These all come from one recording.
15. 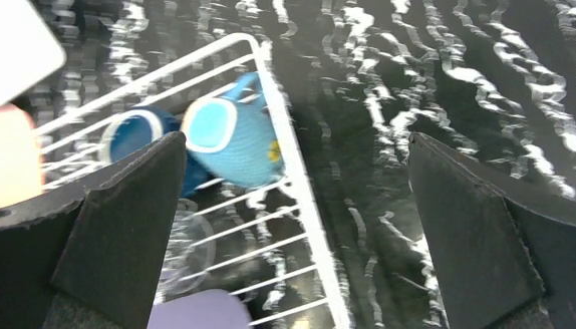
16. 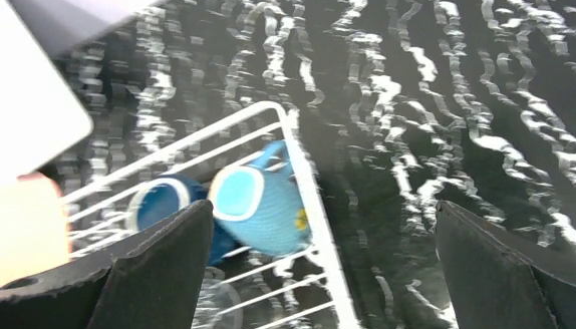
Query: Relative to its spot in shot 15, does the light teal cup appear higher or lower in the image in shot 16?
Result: lower
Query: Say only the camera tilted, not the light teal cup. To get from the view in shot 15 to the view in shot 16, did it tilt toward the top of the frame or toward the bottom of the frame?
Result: toward the top of the frame
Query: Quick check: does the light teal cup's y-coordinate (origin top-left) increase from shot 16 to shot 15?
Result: no
